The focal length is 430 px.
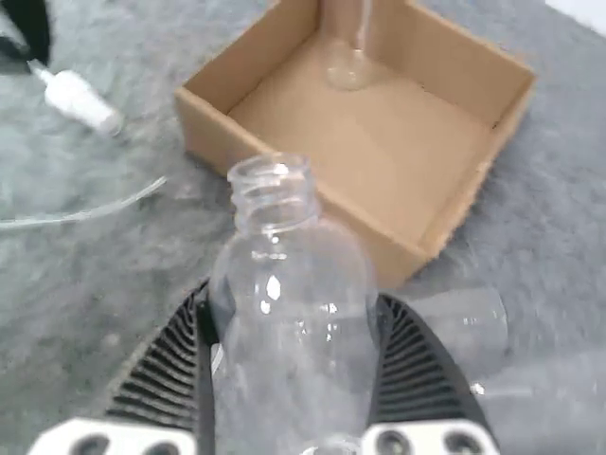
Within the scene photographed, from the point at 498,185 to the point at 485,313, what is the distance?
3.39 inches

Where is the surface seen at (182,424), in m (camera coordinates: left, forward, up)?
(0.022, 0.083, -0.038)

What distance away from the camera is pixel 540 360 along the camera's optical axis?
232 mm

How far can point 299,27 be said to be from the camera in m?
0.31

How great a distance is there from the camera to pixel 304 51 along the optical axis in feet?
1.03

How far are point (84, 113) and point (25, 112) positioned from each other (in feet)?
0.14

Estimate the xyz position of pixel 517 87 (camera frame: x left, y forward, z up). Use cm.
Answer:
(-13.6, 26.9, 8.7)

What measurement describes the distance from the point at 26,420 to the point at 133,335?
2.43 inches

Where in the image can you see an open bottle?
[285, 257]

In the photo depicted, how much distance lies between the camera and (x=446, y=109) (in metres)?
0.30

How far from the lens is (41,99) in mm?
290

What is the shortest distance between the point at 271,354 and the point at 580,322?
212 mm

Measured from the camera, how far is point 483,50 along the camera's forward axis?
26.4 cm

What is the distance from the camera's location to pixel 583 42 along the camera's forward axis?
342mm

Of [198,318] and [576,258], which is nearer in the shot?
[198,318]

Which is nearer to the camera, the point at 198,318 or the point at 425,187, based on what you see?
the point at 198,318

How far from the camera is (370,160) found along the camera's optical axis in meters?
0.28
